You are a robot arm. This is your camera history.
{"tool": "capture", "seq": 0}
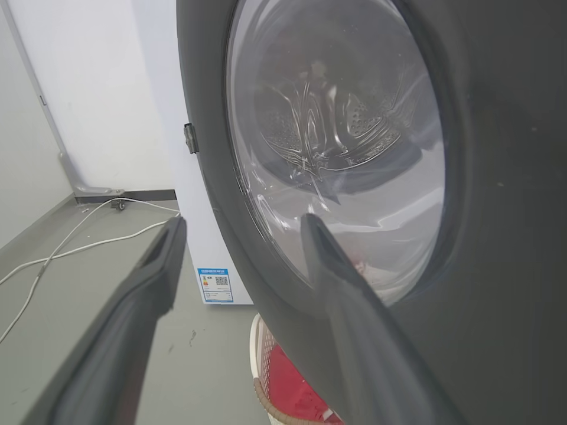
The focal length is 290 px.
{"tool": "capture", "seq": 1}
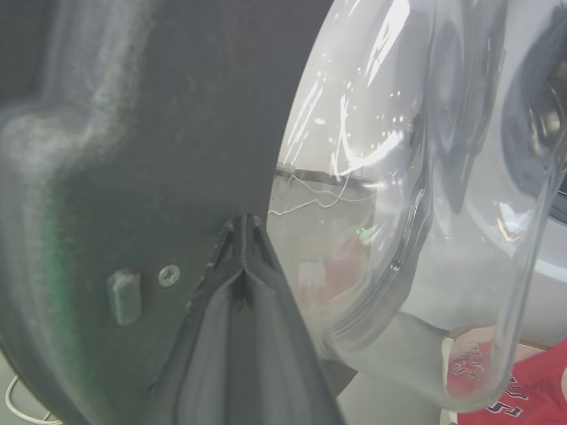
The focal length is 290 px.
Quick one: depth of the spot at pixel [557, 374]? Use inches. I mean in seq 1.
about 17.4 in

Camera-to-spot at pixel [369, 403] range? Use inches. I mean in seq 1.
about 20.8 in

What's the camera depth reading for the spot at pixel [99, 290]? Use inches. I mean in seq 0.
about 30.6 in

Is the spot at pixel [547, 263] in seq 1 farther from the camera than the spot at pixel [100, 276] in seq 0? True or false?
false

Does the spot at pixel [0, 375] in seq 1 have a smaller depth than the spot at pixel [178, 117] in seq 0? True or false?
false

